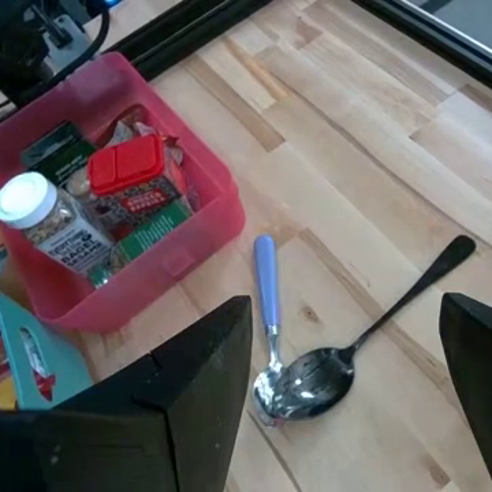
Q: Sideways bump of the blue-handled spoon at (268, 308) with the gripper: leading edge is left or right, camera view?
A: left
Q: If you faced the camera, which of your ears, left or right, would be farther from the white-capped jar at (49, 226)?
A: left
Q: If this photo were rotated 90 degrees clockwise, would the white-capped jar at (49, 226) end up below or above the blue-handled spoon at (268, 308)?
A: above
